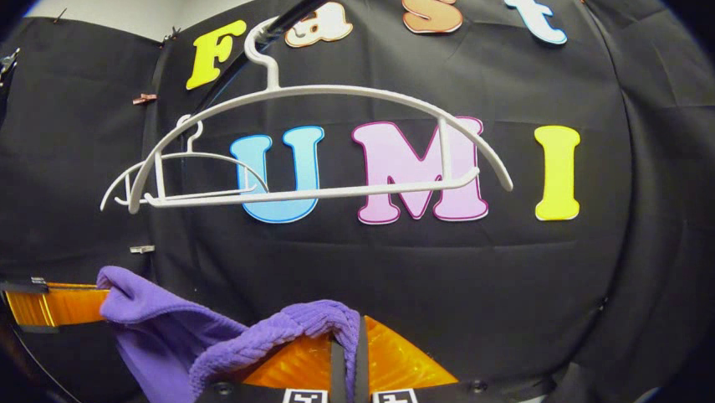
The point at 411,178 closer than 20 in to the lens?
No.
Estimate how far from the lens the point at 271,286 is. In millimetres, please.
Approximately 805 mm.
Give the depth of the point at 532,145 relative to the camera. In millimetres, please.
Approximately 624 mm.
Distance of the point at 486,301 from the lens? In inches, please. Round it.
Approximately 27 in.
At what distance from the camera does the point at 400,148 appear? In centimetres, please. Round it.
Approximately 69 cm.
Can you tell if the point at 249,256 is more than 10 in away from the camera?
Yes.
